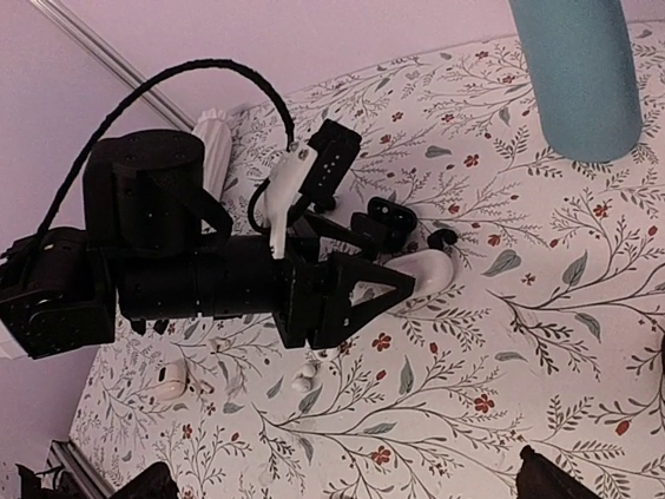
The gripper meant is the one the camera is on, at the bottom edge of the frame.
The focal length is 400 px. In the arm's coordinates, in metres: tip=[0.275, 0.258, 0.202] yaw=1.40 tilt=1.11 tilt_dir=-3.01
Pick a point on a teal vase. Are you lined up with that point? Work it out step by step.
Teal vase: at (574, 40)
Spot straight below the gripper: (497, 492)
Offset right in the image ~ 0.149 m
Offset up in the image ~ 0.239 m
Image right, in the arm's axes = (cos(yaw), sin(yaw)) = (cos(1.40), sin(1.40)) = (0.170, 0.985)
Image up, in the arm's axes = (-sin(yaw), cos(yaw)) = (-0.985, 0.170)
Move = offset right * image right + offset up * image up = 0.149 * (0.170, 0.985) + 0.239 * (-0.985, 0.170) = (-0.210, 0.187) m
New position = tip + move = (0.275, 0.258) + (-0.210, 0.187) = (0.065, 0.445) m
Distance to move = sqrt((-0.210)**2 + 0.187**2) = 0.281 m
Lined up (within 0.02 m)? 0.281 >= 0.02, so no
